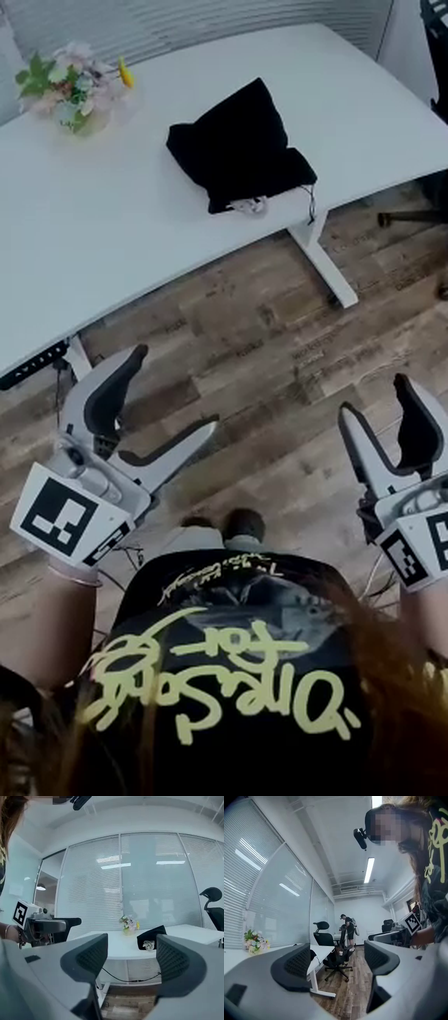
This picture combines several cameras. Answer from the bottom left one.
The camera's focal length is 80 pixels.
How far from the camera would you say the point at <107, 855> is? Measure in cm. Return JSON.
Answer:
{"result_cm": 118.7}
Is the point at <163, 936> farther from the camera than the point at <187, 901>, or is it the other way around? Return JSON.
Answer:
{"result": "point at <187, 901>"}
Estimate the distance from the camera to the point at <106, 821>. Measure in cm. Return JSON.
Answer:
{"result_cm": 126.1}
What's the depth to the point at <142, 834>? Measure in cm. Return JSON.
Answer:
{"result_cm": 104.5}
From the camera, how far is the point at <187, 851>? Measure in cm. Return JSON.
Answer:
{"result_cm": 79.5}
the point at <112, 942> further than 35 centimetres from cam
Return JSON.
Answer:
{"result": true}
